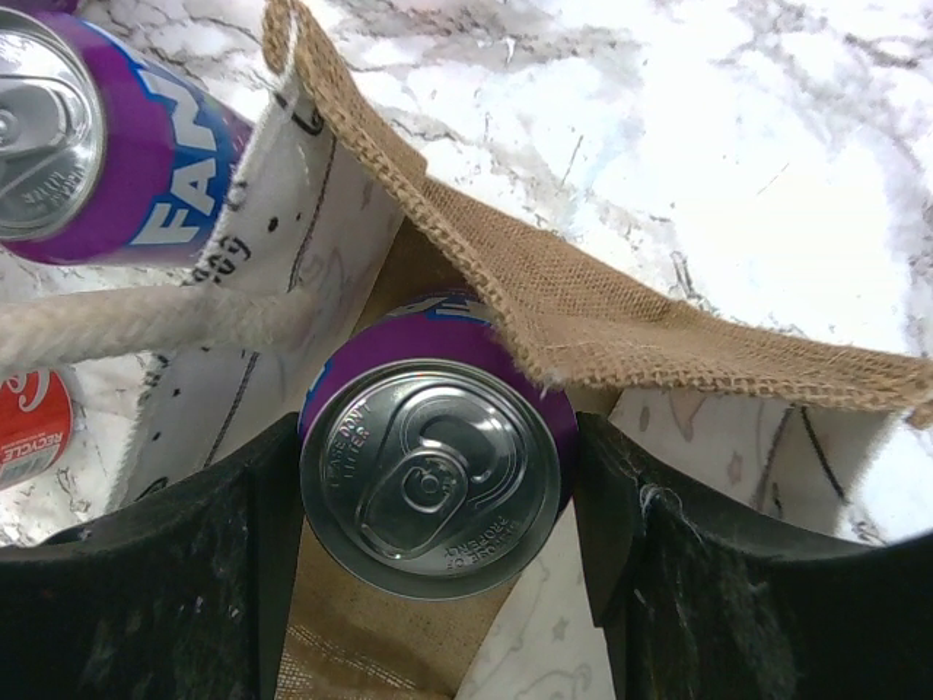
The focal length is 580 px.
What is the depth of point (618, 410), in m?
0.233
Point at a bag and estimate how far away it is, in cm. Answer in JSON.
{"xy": [394, 645], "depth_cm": 26.9}
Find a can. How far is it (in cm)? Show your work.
Position in the image: (118, 153)
Endpoints: (121, 263), (125, 47)
Span in pixels = √((125 − 121)² + (263 − 47)²) = 216 px
Real span ≈ 5.7 cm
Depth = focal length × real span / span in pixels = 580 × 5.7 / 216 = 15.3 cm
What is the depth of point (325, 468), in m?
0.117
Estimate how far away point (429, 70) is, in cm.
23.8
